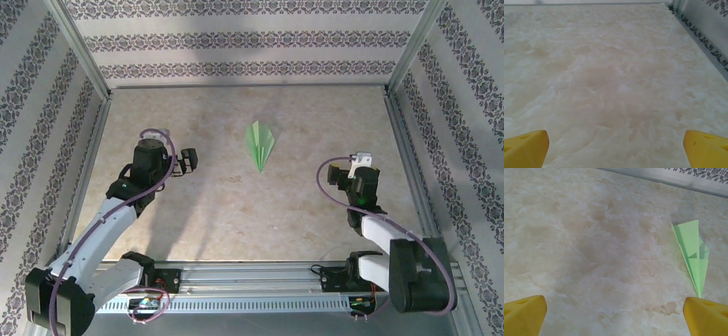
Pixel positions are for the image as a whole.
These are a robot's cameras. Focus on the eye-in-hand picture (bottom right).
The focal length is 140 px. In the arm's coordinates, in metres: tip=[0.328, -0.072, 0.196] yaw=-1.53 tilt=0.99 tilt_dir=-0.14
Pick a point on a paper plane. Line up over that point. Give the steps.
Paper plane: at (693, 252)
Spot straight below the gripper: (588, 319)
Offset right in the picture ≈ 0.241 m
Offset up in the picture ≈ 0.153 m
Picture right, in the arm's axes = (cos(yaw), sin(yaw)) = (cos(-1.53), sin(-1.53)) = (0.041, -0.999)
Picture up, in the arm's axes = (-sin(yaw), cos(yaw)) = (0.999, 0.041)
Move = offset right × picture right + offset up × picture up = 0.241 × (0.041, -0.999) + 0.153 × (0.999, 0.041) = (0.163, -0.234) m
Goal = tip + move = (0.328, -0.072) + (0.163, -0.234) = (0.491, -0.306) m
Length of the move = √(0.163² + (-0.234)²) = 0.285 m
Lined up before the move (within 0.02 m)? 0.285 ≥ 0.02, so no
